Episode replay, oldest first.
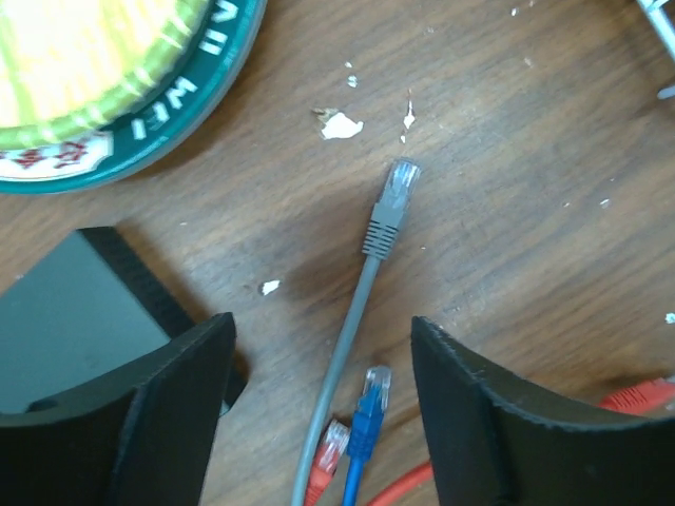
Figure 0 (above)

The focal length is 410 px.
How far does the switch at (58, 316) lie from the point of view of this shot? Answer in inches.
6.8 inches
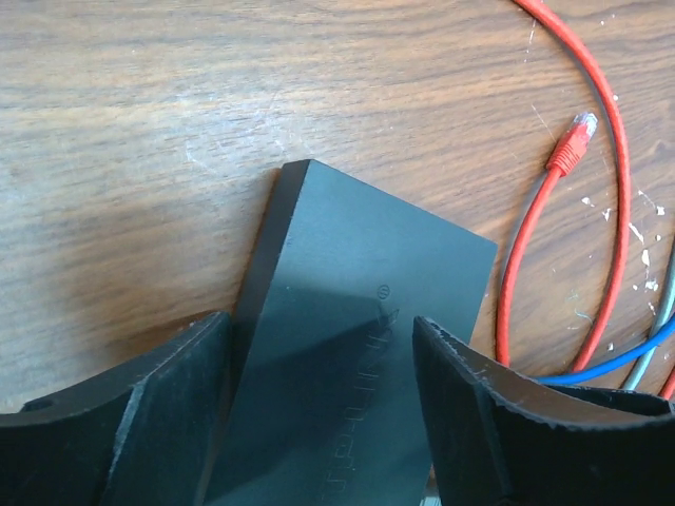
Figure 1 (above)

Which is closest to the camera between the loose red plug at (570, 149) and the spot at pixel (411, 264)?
The spot at pixel (411, 264)
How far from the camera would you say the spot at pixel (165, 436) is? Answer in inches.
3.5 inches
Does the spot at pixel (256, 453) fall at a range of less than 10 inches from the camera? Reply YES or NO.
YES
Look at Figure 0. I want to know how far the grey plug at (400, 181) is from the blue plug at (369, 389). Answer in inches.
3.7 inches
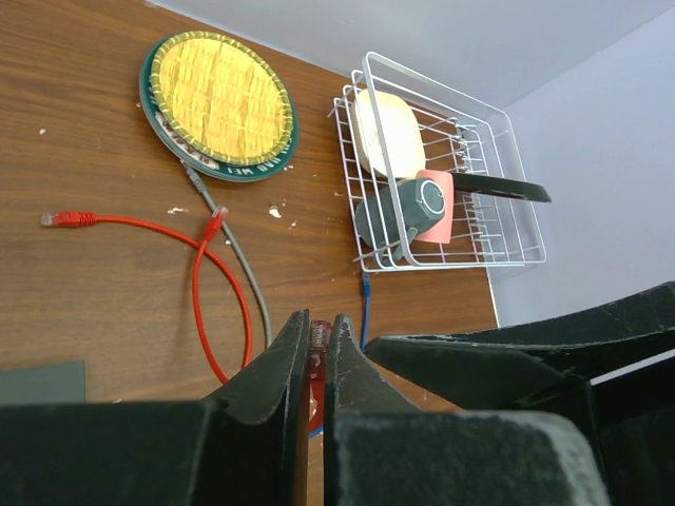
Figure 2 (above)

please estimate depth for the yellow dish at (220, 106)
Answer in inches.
20.0 inches
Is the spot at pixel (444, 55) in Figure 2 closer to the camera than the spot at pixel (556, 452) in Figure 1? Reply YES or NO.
NO
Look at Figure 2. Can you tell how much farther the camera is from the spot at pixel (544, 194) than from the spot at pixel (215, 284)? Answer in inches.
7.6 inches
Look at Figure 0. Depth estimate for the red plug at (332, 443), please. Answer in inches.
7.7 inches
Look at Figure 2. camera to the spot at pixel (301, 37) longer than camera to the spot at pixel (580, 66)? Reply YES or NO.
NO
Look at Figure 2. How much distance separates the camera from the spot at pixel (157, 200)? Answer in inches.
17.8 inches
